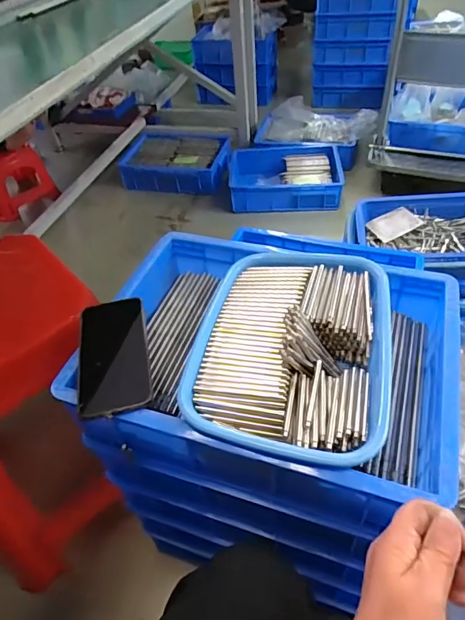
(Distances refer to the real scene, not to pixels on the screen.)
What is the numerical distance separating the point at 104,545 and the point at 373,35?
7.014ft

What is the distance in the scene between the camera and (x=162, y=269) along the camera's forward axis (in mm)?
632

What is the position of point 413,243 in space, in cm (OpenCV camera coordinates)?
(42.8, -15.7, 103.3)

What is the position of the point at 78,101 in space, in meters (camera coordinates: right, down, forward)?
(-0.697, -0.943, 1.976)

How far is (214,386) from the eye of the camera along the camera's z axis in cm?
46.1

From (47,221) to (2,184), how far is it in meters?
0.315

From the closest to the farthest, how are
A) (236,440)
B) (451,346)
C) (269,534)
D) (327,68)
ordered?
(236,440) < (451,346) < (269,534) < (327,68)

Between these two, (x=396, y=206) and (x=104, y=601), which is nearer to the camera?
(x=104, y=601)

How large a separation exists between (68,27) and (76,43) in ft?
0.125

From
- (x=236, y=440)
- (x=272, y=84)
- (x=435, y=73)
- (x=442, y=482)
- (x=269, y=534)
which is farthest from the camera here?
(x=272, y=84)

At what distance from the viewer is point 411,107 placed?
4.783ft

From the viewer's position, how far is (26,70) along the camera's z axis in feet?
2.792

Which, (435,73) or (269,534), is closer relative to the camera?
(269,534)

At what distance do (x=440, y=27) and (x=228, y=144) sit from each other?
1475 millimetres

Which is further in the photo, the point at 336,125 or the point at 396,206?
the point at 336,125

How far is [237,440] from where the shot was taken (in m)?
0.422

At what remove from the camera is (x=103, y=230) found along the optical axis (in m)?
1.742

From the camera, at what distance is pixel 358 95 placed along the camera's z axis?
6.877ft

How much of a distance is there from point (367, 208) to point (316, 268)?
0.622 metres

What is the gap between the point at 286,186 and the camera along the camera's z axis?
1.579m

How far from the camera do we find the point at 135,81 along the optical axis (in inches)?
86.63

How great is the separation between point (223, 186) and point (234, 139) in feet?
0.866

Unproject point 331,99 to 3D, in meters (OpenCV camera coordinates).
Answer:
(0.481, -1.023, 2.130)
